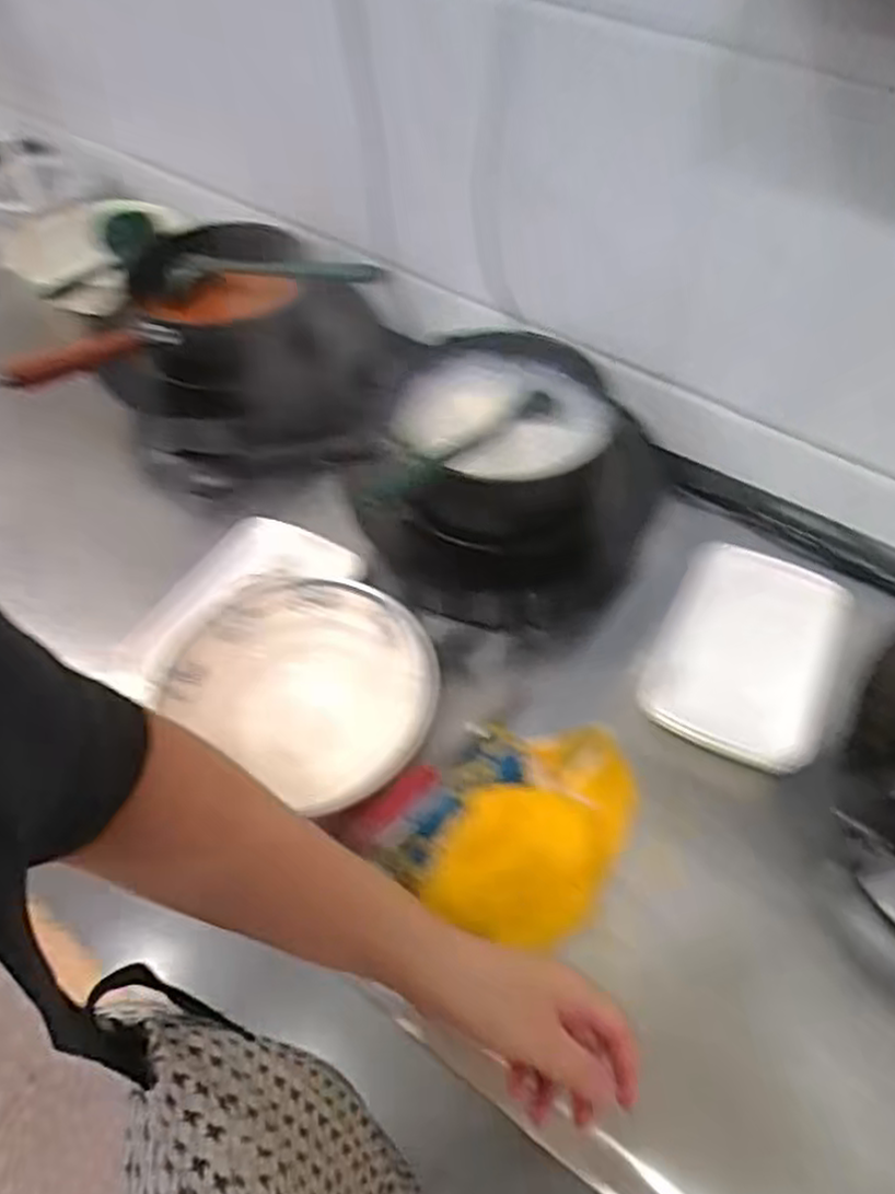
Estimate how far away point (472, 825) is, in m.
0.60
